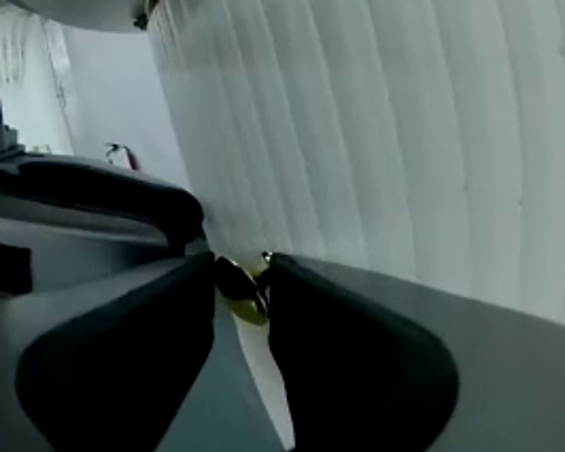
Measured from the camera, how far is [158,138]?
1.35 metres

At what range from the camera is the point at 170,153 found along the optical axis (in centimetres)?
131.5

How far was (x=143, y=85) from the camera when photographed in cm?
123.9

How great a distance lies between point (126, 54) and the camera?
123.7 centimetres

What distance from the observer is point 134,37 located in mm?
1111

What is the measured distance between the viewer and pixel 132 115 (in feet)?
4.77
